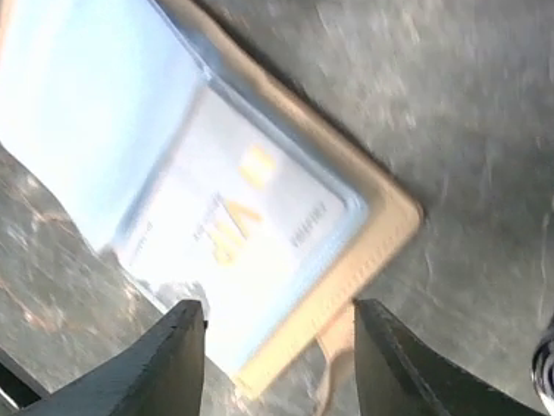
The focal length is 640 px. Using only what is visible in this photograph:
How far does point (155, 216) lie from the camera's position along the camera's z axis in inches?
8.44

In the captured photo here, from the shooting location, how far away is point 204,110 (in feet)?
0.61

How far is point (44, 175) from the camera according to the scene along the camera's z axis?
9.61 inches

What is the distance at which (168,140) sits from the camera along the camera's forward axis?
7.87 inches

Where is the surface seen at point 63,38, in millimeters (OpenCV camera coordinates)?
(-70, -55, 212)

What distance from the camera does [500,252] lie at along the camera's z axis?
6.34 inches

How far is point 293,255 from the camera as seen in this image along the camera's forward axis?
187 millimetres

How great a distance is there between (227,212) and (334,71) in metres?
0.06

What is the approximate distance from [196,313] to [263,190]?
0.06 m

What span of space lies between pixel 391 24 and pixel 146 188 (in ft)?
0.32

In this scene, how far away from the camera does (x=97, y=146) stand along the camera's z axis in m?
0.22

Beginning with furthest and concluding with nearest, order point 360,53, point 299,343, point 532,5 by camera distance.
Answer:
point 299,343 → point 360,53 → point 532,5

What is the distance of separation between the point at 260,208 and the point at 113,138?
0.06 metres

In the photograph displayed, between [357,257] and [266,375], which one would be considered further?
[266,375]

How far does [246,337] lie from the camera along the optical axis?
21.3 centimetres

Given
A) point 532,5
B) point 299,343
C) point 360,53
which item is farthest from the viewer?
point 299,343

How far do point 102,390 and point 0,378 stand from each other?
312 millimetres

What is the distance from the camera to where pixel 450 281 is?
17.2 cm

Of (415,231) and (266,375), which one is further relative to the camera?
(266,375)

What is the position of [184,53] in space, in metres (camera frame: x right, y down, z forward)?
(-0.027, -0.044, 0.185)

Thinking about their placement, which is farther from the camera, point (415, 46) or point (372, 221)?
point (372, 221)

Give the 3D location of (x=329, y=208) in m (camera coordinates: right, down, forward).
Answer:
(0.014, 0.000, 0.173)

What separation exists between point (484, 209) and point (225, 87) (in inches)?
3.10
